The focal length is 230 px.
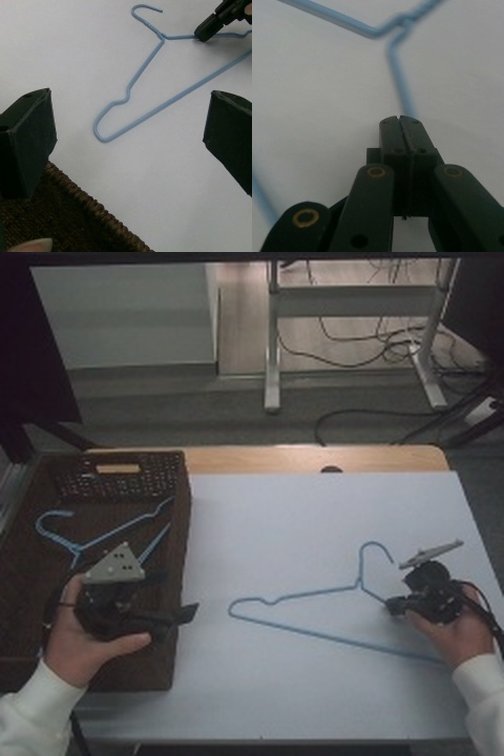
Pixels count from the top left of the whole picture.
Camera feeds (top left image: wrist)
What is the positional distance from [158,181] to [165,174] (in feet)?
0.04

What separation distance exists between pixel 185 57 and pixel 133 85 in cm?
10.9

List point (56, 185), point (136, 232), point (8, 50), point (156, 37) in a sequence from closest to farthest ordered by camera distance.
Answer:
point (56, 185) → point (136, 232) → point (8, 50) → point (156, 37)

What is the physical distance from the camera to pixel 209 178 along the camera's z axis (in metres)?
0.26

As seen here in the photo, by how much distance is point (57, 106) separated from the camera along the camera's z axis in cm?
27.6

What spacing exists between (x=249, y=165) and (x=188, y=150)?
0.19 m

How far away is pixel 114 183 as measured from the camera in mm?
235

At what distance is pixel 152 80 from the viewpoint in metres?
0.32

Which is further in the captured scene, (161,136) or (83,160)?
(161,136)

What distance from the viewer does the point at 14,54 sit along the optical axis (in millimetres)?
312

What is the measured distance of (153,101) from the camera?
30.3 cm

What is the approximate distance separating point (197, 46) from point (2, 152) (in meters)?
0.37

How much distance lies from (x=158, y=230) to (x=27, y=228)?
0.391 feet

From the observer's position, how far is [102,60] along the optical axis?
1.084ft

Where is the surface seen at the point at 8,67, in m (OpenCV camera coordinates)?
(-0.158, -0.078, 0.298)

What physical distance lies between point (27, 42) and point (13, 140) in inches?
12.02

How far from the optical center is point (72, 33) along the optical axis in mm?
354

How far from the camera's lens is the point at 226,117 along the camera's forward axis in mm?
96

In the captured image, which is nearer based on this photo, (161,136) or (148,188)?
(148,188)

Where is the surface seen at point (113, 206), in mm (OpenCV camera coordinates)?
(-12, 79, 222)

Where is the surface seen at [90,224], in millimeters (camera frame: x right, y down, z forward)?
(-19, 54, 124)

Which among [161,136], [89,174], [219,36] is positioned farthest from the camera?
[219,36]

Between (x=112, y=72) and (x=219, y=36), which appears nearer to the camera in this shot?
(x=112, y=72)
